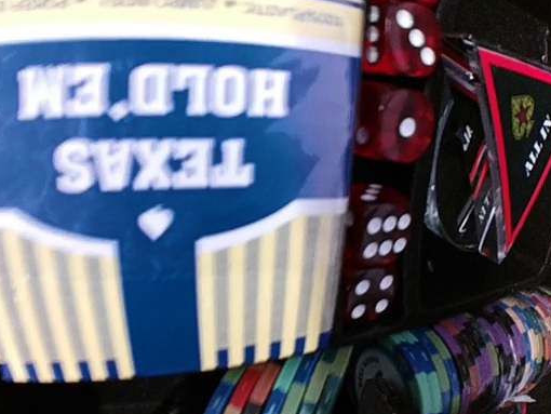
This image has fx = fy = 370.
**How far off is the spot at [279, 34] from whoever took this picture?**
About 5.1 centimetres.

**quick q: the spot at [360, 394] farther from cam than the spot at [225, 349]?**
Yes.

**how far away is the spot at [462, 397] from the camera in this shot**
About 7.9 centimetres.

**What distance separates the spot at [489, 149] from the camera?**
About 7.6 centimetres.

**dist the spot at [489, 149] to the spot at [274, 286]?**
About 5.9 centimetres.

